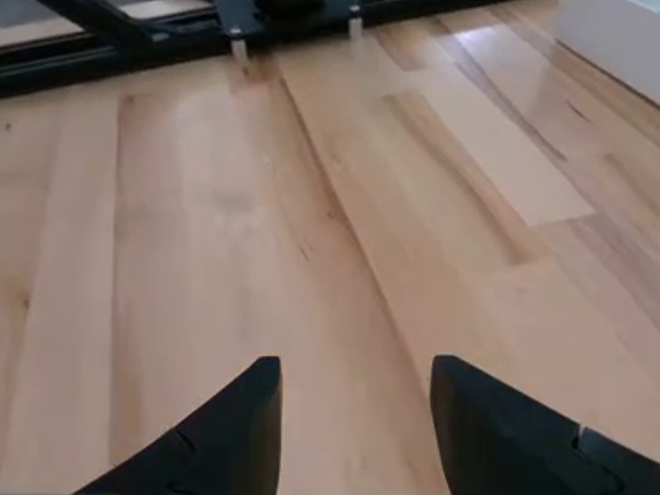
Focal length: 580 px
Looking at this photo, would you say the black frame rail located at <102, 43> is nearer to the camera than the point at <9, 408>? Nope
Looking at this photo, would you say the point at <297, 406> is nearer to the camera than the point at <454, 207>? Yep
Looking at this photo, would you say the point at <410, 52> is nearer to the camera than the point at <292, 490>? Nope
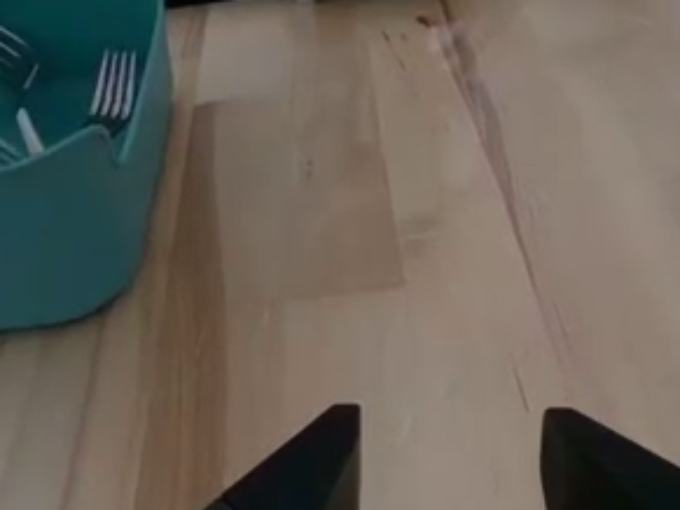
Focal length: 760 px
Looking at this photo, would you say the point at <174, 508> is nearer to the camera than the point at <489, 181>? Yep
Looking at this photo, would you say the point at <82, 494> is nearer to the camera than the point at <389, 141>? Yep
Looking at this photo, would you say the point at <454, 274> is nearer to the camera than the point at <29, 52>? Yep
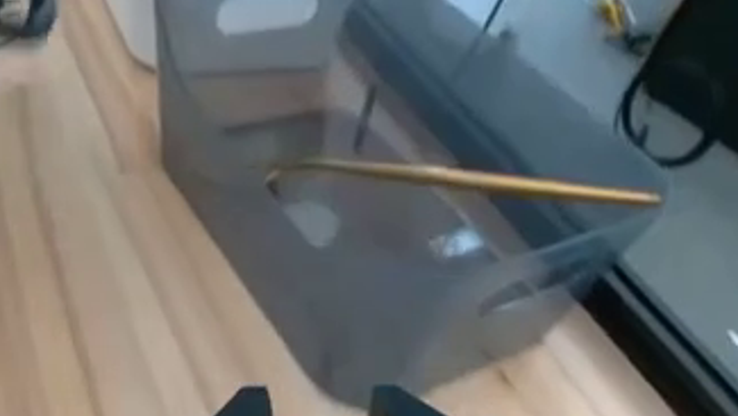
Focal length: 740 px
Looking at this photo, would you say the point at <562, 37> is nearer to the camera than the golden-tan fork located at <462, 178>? Nope
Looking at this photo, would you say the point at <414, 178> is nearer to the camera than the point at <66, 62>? Yep
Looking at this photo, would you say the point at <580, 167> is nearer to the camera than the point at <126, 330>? Nope
